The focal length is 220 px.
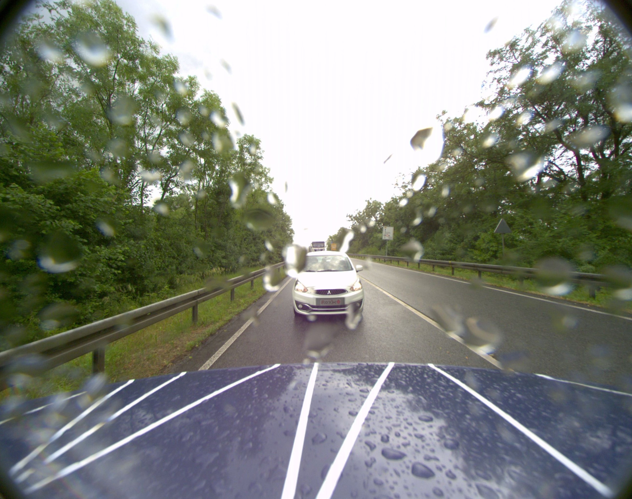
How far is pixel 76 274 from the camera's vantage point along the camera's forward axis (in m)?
4.82

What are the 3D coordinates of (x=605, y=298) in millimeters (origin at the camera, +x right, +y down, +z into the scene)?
(7605, 1212, 5847)

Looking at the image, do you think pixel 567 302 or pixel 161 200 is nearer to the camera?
pixel 567 302

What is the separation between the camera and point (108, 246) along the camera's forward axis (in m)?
6.67

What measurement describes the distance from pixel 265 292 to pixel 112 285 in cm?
443

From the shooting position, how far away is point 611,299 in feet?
20.8

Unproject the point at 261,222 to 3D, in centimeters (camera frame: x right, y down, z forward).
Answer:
(-665, -350, 2629)

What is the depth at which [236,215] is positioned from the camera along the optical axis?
1751 cm

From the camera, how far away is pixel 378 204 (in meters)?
49.8

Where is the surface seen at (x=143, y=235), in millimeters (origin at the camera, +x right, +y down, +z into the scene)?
(-5666, -553, 7220)

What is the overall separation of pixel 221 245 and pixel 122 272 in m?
6.63

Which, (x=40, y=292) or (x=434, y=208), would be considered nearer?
(x=40, y=292)

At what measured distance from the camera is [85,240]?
17.3 feet

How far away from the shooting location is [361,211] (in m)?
50.1

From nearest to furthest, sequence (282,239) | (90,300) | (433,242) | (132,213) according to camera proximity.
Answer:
(90,300), (132,213), (433,242), (282,239)

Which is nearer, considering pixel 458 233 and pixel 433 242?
pixel 458 233

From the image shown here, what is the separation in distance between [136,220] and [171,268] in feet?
6.81

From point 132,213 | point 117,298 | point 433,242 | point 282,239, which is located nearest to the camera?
point 117,298

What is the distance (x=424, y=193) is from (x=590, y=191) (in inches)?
731

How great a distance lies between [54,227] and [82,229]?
0.83 meters

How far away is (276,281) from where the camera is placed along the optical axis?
1108cm

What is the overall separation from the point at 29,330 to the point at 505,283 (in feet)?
47.0

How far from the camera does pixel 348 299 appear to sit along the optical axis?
188 inches
